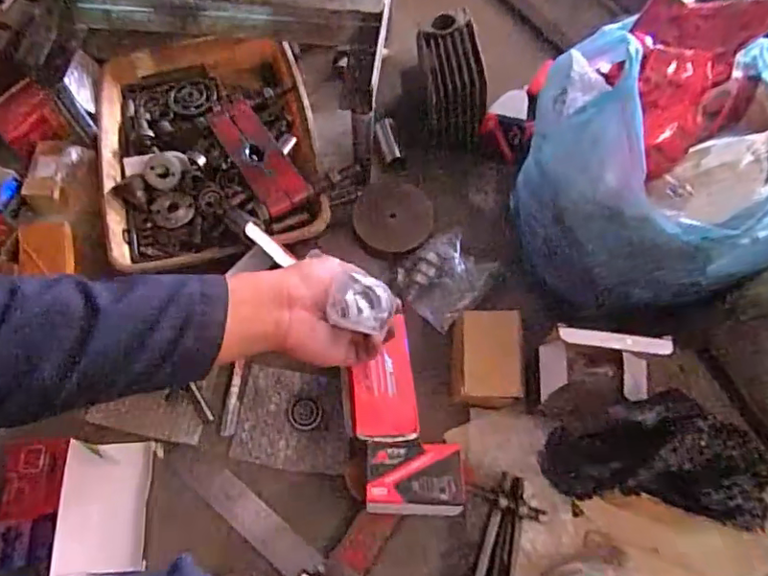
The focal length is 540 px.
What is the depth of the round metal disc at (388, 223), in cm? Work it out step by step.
Endpoints: (351, 218), (434, 218)
True size ≈ 10.4 cm
Size in the image = 434 - 351 = 83 px
Depth = focal length · true size / size in the image = 540 · 10.4 / 83 = 67.7 cm
